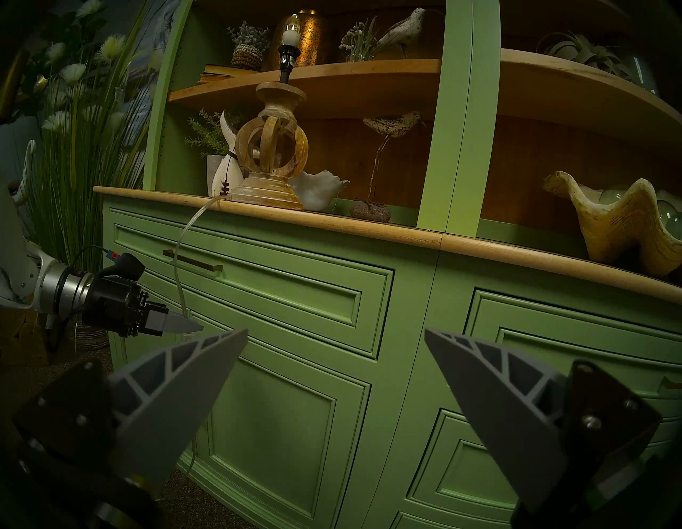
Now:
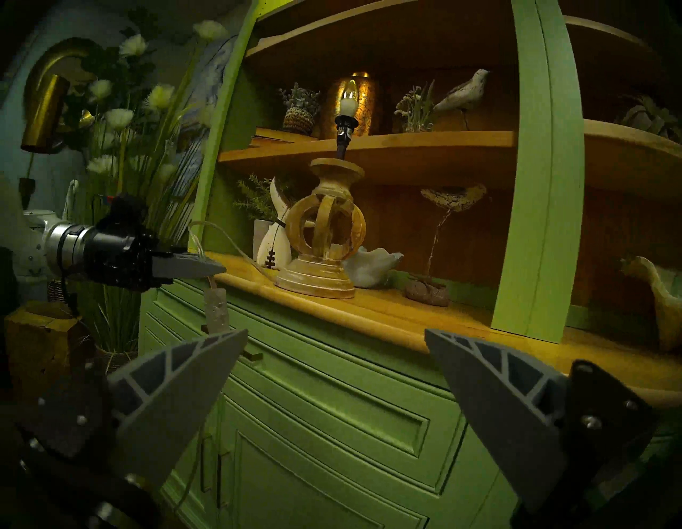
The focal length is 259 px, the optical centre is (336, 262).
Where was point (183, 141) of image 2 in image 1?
[132, 89]
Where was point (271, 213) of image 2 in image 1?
[223, 148]
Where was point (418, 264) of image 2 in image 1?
[365, 192]
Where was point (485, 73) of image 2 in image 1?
[422, 11]
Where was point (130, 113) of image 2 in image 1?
[83, 66]
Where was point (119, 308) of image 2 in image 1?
[81, 262]
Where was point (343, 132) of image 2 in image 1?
[286, 60]
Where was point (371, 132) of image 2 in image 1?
[316, 64]
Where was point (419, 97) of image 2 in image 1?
[361, 32]
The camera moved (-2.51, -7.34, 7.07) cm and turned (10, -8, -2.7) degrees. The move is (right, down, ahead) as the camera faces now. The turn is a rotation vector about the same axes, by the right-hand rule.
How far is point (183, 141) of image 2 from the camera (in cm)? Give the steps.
In image 1: (132, 89)
Lens distortion: too large to triangulate
Depth by eye: about 143.3 cm
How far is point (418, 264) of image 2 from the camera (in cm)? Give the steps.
In image 1: (365, 192)
Lens distortion: small
Corrected for the turn = (365, 192) rotated by (-10, 8, 2.7) degrees = (403, 240)
Parallax in y = 240 - 264 = -24 px
Pixels from centre = 240 - 262 = -22 px
Depth = (focal length * move down - pixels from centre * move ahead) / parallax = (259 * (-7.34) - (-22) * 7.07) / (-24) = (-1901.06 - (-155.54)) / (-24) = -1745.52 / (-24) = 72.7 cm
